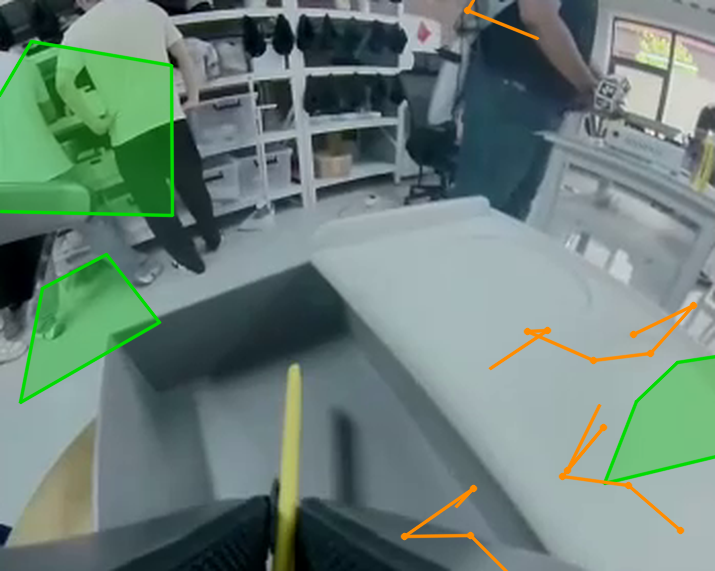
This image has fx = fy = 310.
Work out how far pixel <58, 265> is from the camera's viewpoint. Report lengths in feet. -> 4.9 ft
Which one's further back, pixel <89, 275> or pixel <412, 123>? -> Pixel <412, 123>
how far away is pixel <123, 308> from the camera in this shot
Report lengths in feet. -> 4.9 ft
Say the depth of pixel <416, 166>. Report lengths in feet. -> 10.7 ft
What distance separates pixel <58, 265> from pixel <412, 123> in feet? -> 9.0 ft
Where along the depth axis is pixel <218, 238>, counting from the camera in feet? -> 6.3 ft
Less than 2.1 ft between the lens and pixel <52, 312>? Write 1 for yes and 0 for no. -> 0
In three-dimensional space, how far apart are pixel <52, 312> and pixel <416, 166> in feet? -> 11.1 ft
